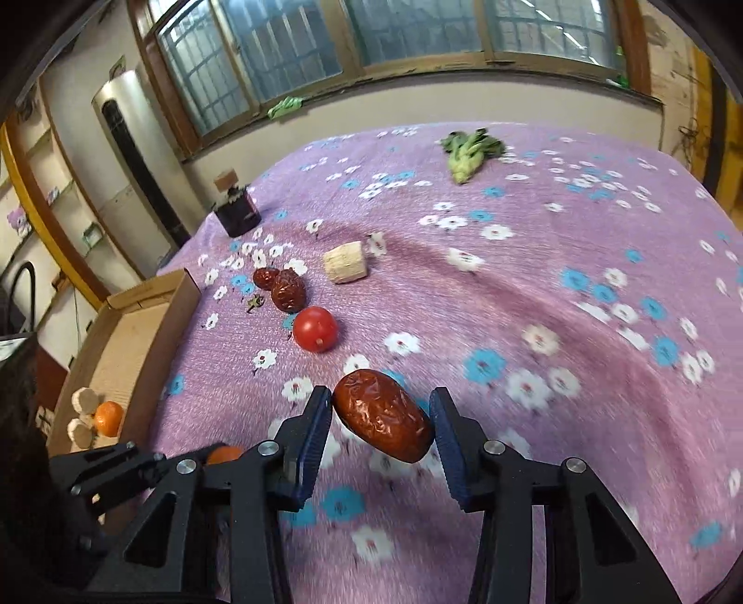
3.7 cm of clearance, enough for the large dried red date @ x=383, y=415?
Answer: Yes
Give the depth of the large dried red date @ x=383, y=415 relative to the camera.
Answer: 10.5 cm
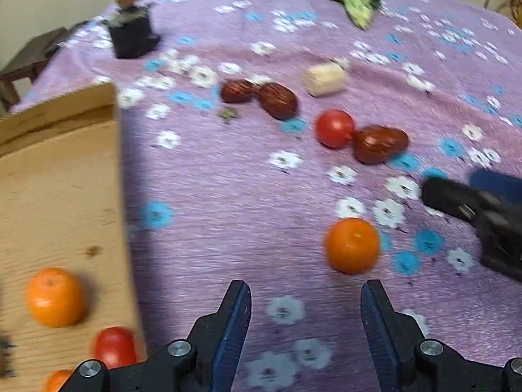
7.4 cm of clearance, enough for the loose orange @ x=352, y=245?
Answer: Yes
Give the depth of the loose orange @ x=352, y=245 relative to the camera.
Answer: 17.3 cm
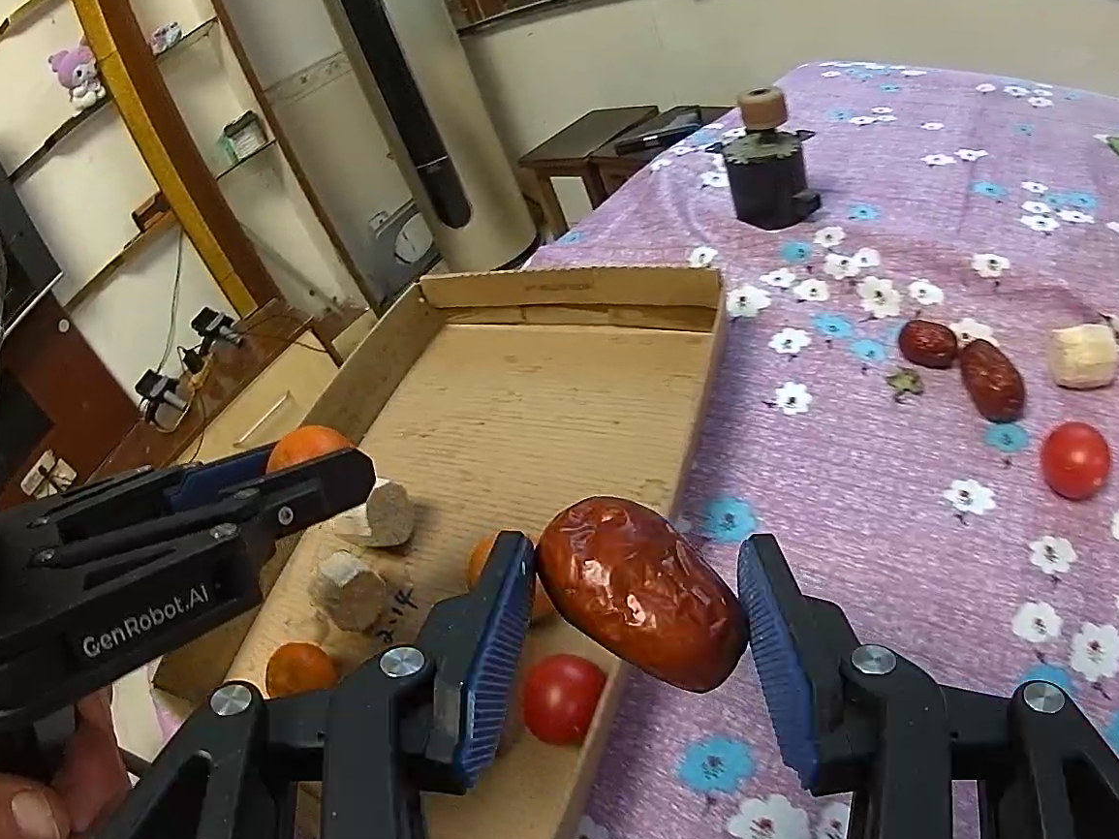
Give the depth of the large red date @ x=642, y=592 relative to the camera.
Answer: 10.5 cm
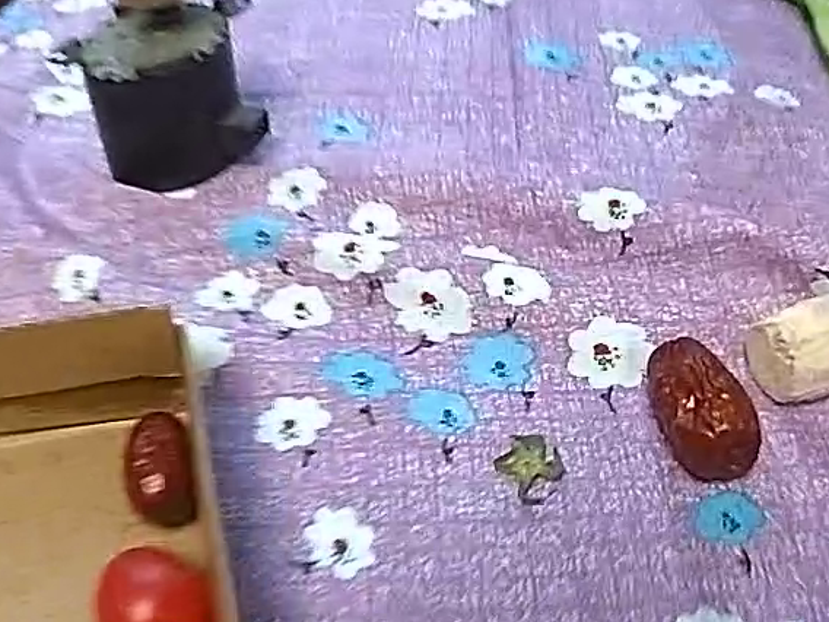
Give the depth of the small dried leaf @ x=531, y=465 relative to the camera.
Answer: 24.7 cm
